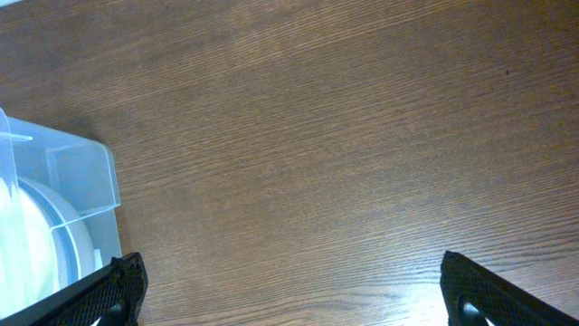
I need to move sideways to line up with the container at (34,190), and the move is 9 inches left.
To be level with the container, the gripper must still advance 7 inches.
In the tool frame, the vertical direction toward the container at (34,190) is down.
